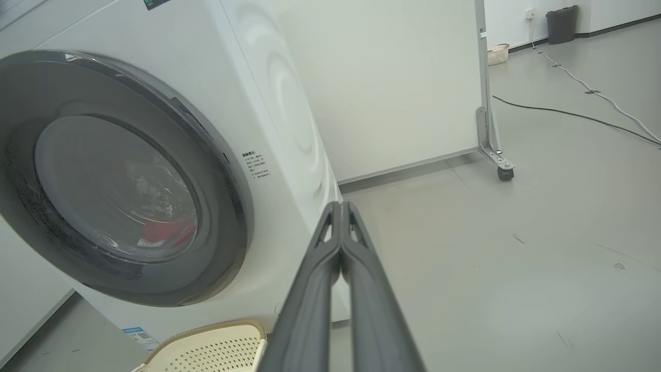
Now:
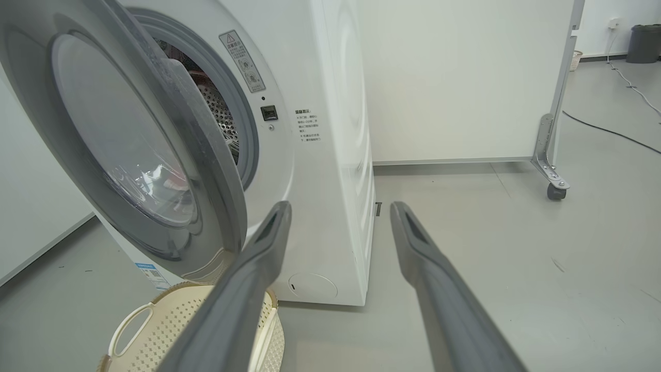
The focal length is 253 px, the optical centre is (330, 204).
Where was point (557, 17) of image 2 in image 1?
[466, 24]
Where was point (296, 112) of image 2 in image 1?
[243, 155]
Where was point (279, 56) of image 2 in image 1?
[217, 111]
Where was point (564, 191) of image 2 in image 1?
[511, 171]
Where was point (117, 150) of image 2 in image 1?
[86, 221]
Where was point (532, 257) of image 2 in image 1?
[496, 236]
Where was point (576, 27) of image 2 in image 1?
[483, 29]
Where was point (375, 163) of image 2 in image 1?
[340, 182]
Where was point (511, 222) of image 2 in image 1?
[472, 209]
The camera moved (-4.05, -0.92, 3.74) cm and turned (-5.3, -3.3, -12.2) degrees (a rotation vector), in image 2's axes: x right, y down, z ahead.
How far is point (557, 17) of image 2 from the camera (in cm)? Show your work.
Match in image 1: (466, 24)
Lens distortion: too large to triangulate
Depth ≈ 64.2 cm
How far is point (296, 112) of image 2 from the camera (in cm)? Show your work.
Match in image 1: (243, 155)
Lens distortion: small
Without the rotation = (243, 155) rotated by (5.3, 3.3, 12.2) degrees = (272, 115)
Shift in x = 272 - 296 = -24 px
Pixels from centre = 272 - 330 = -58 px
Depth = (focal length · move right - pixels from centre · move ahead) / shift = (253 · (-4.05) - (-58) · 3.74) / (-24) = (-1024.65 - (-216.92)) / (-24) = -807.73 / (-24) = 33.7 cm
